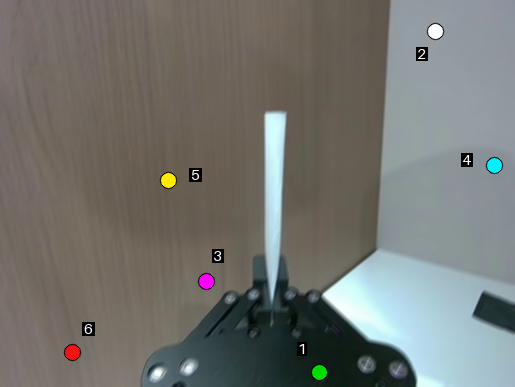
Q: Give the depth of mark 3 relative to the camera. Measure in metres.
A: about 0.371 meters
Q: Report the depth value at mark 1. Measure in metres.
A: about 0.116 meters
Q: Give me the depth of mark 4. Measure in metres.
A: about 0.555 meters
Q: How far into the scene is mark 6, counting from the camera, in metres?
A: about 0.263 meters
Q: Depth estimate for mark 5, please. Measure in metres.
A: about 0.307 meters
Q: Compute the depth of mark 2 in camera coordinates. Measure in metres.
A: about 0.564 meters
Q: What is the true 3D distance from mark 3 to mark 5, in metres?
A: about 0.135 meters
